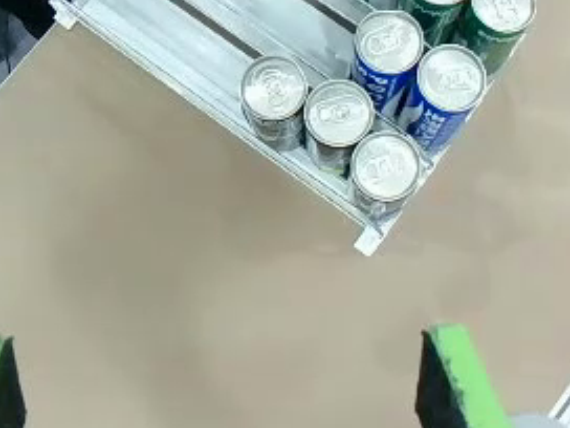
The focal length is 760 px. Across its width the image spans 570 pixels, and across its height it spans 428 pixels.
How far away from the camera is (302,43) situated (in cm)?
68.6

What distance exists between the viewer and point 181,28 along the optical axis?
0.693 metres

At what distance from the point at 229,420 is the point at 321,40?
13.92 inches

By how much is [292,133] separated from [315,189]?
0.252 feet

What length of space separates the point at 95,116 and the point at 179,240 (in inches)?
5.61

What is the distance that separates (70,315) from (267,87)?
0.925ft

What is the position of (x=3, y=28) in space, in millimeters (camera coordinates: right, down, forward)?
(-632, -408, 1573)

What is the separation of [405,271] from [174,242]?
8.10 inches

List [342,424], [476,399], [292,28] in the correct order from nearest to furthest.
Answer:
1. [476,399]
2. [342,424]
3. [292,28]

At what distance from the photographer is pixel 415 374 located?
2.128 ft

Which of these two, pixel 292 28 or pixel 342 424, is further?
pixel 292 28

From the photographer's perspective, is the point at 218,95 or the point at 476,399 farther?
the point at 218,95

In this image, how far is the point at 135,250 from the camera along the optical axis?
0.670m

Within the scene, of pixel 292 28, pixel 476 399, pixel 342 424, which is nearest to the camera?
pixel 476 399

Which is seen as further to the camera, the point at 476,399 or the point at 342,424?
the point at 342,424

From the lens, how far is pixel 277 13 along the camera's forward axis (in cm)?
69.2

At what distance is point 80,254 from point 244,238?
0.150 m

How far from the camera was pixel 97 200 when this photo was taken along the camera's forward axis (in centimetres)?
67.8

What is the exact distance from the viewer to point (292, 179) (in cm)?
67.4

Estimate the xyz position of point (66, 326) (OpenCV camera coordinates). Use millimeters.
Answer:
(-196, 105, 663)

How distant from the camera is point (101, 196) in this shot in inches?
26.67

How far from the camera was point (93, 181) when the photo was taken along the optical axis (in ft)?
2.231

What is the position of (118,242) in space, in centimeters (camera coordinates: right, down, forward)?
(-15.0, 2.7, 67.2)
